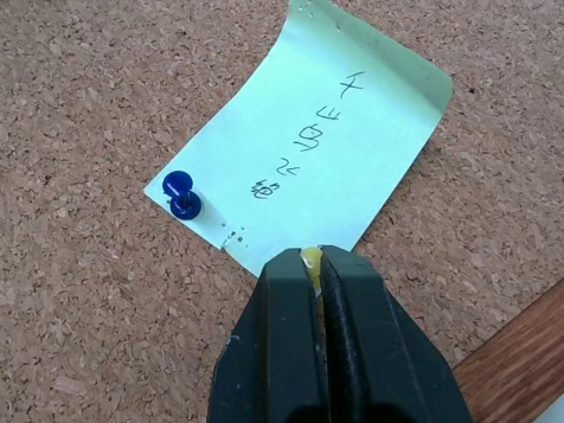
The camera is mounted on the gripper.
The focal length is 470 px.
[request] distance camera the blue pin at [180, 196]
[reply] Depth: 0.106 m.
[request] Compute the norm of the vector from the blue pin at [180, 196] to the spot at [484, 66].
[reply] The distance is about 0.104 m.
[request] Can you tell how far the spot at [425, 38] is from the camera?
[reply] Around 0.150 m.
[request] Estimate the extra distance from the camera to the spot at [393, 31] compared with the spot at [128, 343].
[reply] 0.047 m farther.
